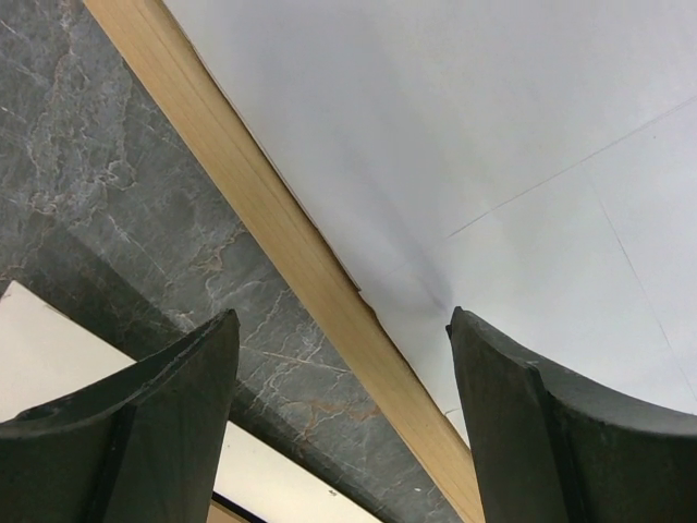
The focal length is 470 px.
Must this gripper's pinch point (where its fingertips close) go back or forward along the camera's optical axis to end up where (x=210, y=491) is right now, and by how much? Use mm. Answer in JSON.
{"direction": "back", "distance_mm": 31}

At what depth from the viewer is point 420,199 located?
15.1 centimetres

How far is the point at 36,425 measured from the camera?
0.066 meters

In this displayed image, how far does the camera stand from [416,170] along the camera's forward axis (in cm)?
14.8

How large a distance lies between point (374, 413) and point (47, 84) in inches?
6.54

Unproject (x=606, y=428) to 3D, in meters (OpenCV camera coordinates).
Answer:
(0.034, 0.022, 0.061)

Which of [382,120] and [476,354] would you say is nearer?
[476,354]

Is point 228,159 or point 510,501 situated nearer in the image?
point 510,501

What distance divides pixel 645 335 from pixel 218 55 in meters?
0.164

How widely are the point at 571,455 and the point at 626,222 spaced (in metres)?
0.099

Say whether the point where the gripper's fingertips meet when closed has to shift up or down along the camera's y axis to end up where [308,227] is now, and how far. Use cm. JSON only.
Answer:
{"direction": "up", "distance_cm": 3.0}

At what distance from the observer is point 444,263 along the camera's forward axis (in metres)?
0.157

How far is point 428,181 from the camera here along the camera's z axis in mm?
149

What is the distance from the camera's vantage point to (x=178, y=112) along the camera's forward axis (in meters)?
0.140

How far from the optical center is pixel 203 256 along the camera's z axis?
6.81 inches

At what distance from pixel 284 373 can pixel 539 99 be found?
13.1 cm

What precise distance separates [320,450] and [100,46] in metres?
0.170

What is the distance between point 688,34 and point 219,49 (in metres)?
0.131

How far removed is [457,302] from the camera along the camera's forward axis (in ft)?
0.531

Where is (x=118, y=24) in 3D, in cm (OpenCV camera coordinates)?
(-6.5, -6.7, 13.3)

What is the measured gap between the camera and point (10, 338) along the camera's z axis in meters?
0.167

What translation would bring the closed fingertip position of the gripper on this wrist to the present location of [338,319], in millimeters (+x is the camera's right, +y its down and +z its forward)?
(-3, 0, 8)

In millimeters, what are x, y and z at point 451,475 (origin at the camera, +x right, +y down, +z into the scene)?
(38, 79, 174)

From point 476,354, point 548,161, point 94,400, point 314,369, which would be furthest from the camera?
point 314,369

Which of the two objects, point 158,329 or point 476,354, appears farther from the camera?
point 158,329

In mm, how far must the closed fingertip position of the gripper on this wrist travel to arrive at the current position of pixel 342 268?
19

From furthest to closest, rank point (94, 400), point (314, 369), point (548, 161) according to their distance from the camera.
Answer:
point (314, 369) → point (548, 161) → point (94, 400)
